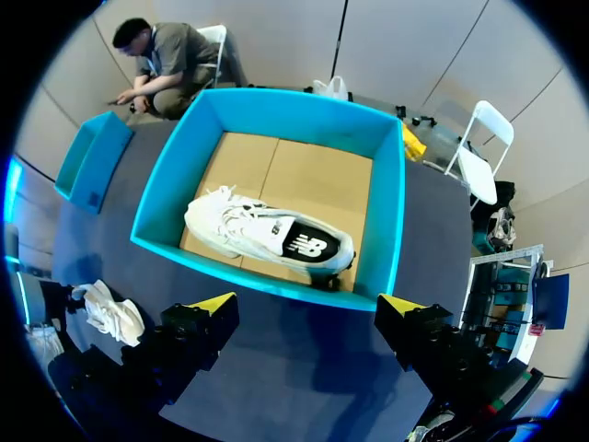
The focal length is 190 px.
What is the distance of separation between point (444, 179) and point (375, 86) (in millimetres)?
1260

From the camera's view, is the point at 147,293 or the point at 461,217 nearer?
the point at 147,293

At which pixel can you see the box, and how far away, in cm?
[277,110], 31.1 cm

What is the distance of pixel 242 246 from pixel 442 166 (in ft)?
5.823

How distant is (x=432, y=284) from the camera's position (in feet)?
1.146

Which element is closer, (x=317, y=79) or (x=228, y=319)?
(x=228, y=319)

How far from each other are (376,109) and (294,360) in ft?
6.084

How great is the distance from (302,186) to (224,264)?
8.16 inches

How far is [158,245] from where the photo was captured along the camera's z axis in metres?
0.229

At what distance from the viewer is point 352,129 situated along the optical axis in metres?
0.324

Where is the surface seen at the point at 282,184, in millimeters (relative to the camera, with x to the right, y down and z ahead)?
(-51, -82, 374)

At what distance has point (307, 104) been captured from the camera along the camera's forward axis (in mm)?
285

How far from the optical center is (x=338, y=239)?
26.4cm

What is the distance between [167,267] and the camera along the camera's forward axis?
327 mm

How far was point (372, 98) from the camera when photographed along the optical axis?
51.71 inches

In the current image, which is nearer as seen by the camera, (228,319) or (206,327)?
(206,327)

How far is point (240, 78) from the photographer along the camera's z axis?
1203mm

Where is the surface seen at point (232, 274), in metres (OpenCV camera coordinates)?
(-0.086, 0.055, 0.205)
